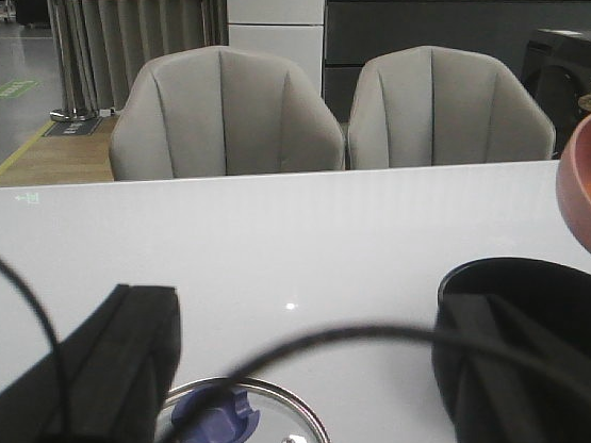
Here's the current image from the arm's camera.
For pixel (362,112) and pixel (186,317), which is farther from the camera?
Pixel (362,112).
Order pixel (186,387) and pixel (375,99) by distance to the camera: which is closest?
Pixel (186,387).
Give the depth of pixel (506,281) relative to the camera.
Approximately 0.506 meters.
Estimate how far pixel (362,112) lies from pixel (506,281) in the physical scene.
Approximately 0.689 meters.
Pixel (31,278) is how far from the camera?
Approximately 0.626 meters.
